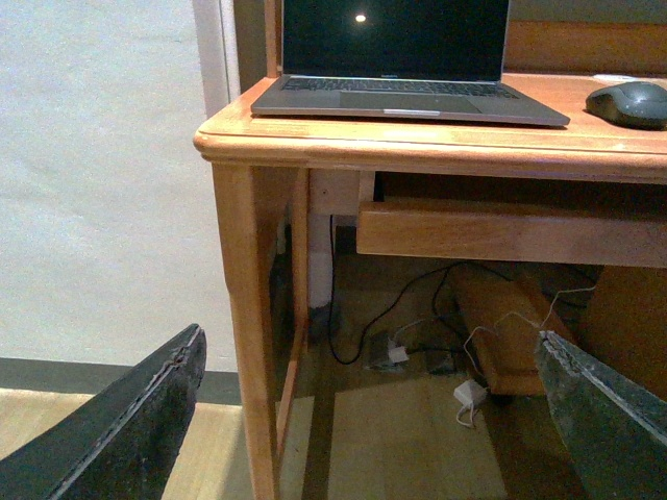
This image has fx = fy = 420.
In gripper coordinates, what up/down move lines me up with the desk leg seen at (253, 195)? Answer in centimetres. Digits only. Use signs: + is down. 7.3
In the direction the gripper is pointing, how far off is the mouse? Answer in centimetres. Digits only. 33.1
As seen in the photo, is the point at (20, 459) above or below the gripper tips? below
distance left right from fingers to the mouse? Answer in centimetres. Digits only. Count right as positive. 27.5
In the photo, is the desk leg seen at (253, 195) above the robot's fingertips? yes
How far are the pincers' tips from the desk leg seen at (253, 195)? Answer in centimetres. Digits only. 30.2
